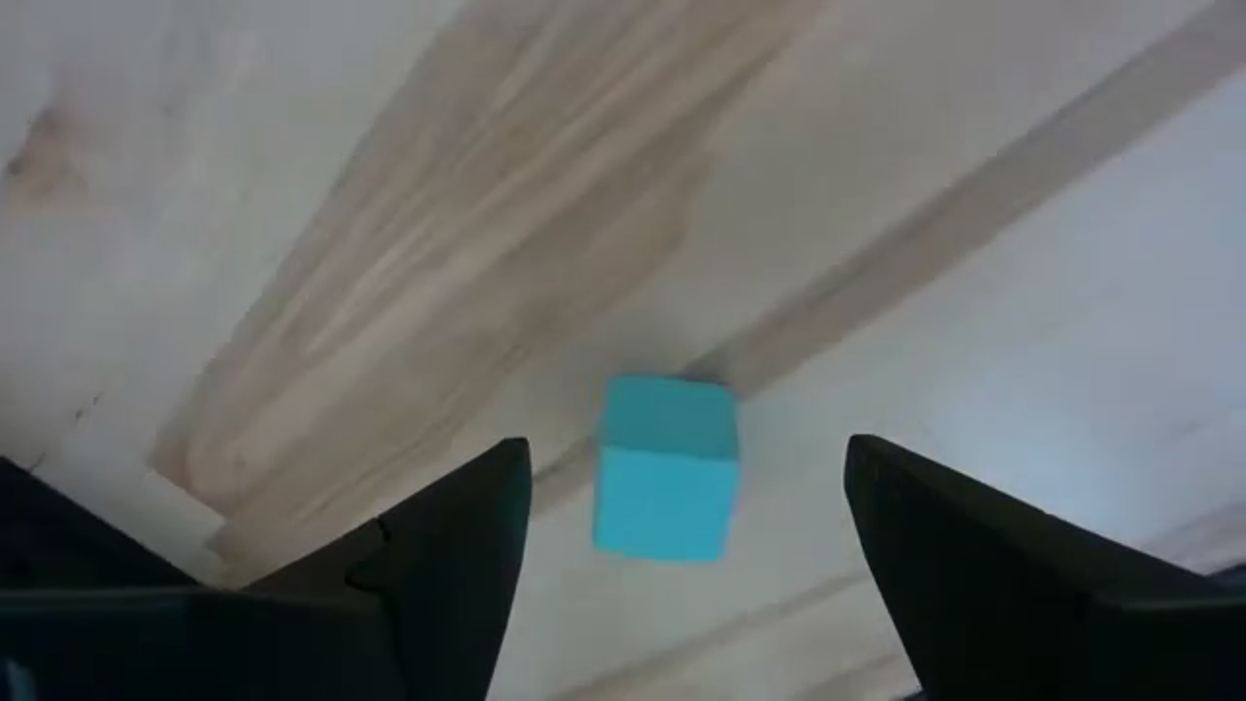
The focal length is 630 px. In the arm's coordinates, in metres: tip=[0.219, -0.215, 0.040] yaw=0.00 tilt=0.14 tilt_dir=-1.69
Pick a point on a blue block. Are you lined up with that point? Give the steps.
Blue block: at (666, 468)
Spot straight below the gripper: (675, 343)
Error right in the picture ~ -0.003 m
Error up in the picture ~ -0.015 m
Picture right, in the arm's axes = (cos(yaw), sin(yaw)) = (cos(0.00), sin(0.00)) = (1.000, 0.000)
Picture up, in the arm's axes = (-sin(yaw), cos(yaw)) = (0.000, 1.000)
Move = error right * picture right + error up * picture up = -0.003 * (1.000, 0.000) + (-0.015) * (0.000, 1.000) = (-0.003, -0.015) m
Target = tip + move = (0.219, -0.215) + (-0.003, -0.015) = (0.216, -0.230) m
Length of the move = sqrt((-0.003)**2 + (-0.015)**2) = 0.015 m
Lined up (within 0.02 m)? 0.015 < 0.02, so yes
